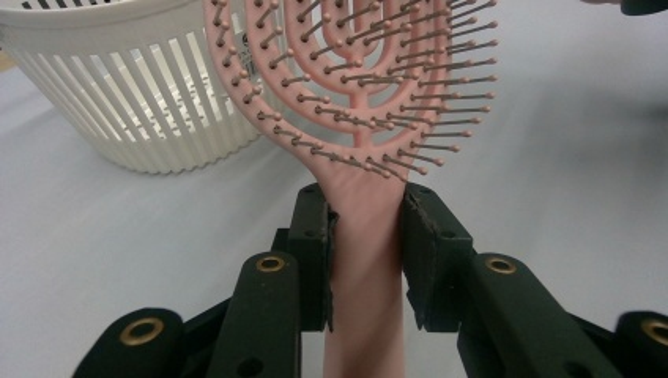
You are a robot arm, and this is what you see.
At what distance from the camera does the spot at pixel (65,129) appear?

Maybe 242 mm.

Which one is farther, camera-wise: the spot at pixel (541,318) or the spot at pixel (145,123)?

The spot at pixel (145,123) is the farther one.

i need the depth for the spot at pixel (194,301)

About 163 mm.

